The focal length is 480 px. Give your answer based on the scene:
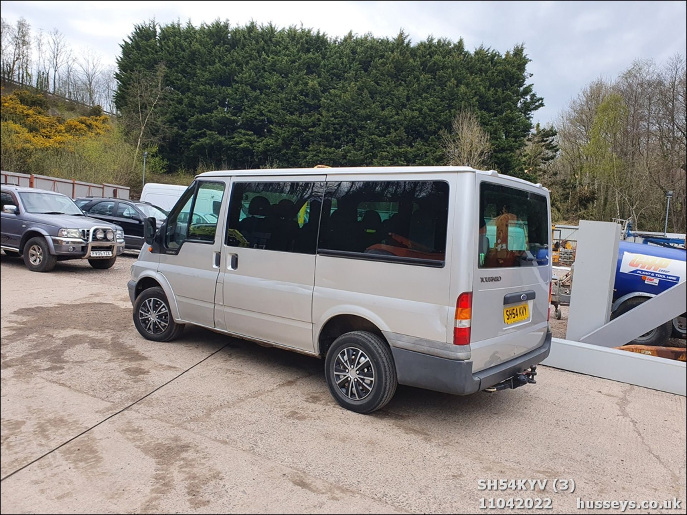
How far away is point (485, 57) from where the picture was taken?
3838cm

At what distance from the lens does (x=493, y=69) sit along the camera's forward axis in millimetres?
37500

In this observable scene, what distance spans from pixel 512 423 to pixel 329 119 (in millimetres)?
35452

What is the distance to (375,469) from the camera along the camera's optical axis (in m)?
3.22

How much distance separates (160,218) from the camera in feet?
53.3

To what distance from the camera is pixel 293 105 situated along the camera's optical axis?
38594 mm

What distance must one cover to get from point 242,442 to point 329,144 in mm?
35896

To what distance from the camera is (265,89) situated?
1563 inches

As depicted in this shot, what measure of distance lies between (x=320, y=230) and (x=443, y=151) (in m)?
32.8

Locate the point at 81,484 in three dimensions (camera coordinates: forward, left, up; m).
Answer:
(2.68, 1.47, -1.28)

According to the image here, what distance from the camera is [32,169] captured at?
1612cm

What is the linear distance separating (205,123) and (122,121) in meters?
6.19

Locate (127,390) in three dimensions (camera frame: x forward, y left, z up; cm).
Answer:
(431, 194, -120)

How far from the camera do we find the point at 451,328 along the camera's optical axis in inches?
141

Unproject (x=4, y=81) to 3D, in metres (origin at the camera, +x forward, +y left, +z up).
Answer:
(4.39, 3.12, 1.62)

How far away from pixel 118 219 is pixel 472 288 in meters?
14.1

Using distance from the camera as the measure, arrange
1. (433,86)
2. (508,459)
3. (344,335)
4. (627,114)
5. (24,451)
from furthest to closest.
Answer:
(433,86)
(344,335)
(508,459)
(24,451)
(627,114)

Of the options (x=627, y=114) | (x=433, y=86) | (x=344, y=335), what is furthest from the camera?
(x=433, y=86)

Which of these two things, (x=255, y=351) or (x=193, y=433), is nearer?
(x=193, y=433)

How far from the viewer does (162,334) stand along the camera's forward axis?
5867 mm

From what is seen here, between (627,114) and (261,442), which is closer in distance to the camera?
(627,114)

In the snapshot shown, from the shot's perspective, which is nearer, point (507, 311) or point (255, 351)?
point (507, 311)

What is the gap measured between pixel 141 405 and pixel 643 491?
3719 millimetres
